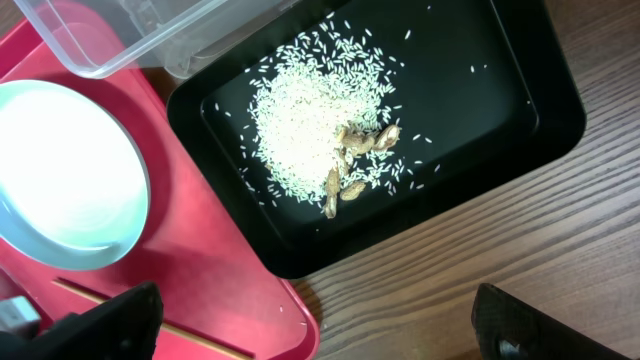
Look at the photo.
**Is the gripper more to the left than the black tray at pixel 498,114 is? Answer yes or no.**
yes

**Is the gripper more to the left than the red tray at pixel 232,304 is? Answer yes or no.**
no

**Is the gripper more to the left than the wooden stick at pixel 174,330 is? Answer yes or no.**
no

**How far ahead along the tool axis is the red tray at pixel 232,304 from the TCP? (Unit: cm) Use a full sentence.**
Measured along the approach axis, the fingertips are short of the red tray at pixel 232,304 by 18.8cm.

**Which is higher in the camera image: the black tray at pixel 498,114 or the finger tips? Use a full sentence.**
In the camera image, the black tray at pixel 498,114 appears higher than the finger tips.

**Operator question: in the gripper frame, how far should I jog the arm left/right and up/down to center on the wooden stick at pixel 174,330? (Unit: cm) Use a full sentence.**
To line the gripper up with the wooden stick at pixel 174,330 in its own frame, it should move 16.1cm to the left and 23.4cm down.

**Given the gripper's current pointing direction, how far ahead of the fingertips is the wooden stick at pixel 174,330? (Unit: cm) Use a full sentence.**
The axial distance from the jaws to the wooden stick at pixel 174,330 is 18.6cm.

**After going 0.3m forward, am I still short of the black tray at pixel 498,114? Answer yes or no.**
no

